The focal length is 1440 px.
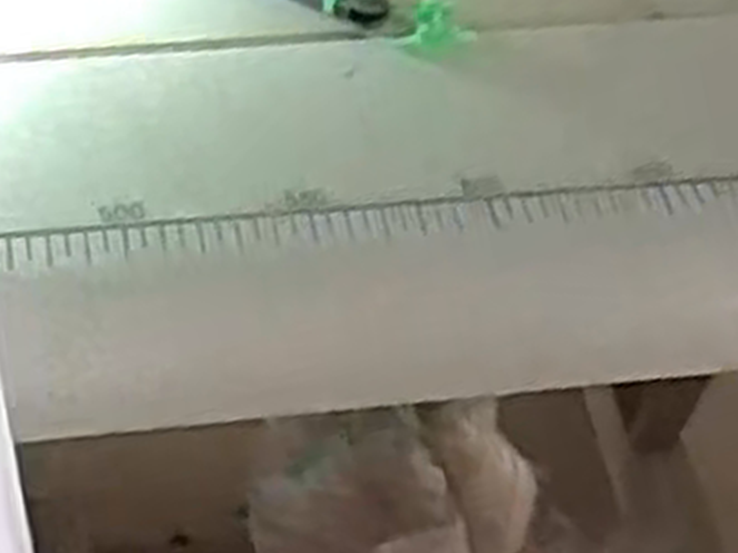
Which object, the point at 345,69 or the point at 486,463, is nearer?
the point at 345,69

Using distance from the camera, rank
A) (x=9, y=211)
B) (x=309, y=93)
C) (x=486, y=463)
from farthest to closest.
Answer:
(x=486, y=463), (x=309, y=93), (x=9, y=211)

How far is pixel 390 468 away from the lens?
1.765 ft

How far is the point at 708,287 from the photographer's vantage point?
0.402 m

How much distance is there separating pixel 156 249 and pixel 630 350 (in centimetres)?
12.9

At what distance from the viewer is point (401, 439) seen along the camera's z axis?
53.9 centimetres

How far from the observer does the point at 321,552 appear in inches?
22.33

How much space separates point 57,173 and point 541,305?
0.134m

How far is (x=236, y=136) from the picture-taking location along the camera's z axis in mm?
397

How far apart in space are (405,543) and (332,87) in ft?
0.630

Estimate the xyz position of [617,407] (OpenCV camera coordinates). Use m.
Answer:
(0.174, 0.092, 1.041)

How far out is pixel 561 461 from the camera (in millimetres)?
1037

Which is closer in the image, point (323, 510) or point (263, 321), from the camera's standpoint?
point (263, 321)

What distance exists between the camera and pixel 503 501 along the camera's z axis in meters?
0.545

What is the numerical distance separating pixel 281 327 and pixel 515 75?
10.7 centimetres

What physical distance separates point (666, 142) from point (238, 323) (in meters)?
0.133

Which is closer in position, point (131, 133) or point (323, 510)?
point (131, 133)

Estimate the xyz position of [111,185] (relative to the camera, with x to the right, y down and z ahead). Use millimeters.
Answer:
(-68, -24, 380)

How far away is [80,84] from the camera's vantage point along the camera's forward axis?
0.396 metres

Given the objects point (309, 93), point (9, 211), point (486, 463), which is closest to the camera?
point (9, 211)

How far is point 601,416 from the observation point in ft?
3.410

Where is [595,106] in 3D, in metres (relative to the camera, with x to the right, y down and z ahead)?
(0.065, -0.049, 0.420)

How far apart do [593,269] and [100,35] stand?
154 millimetres
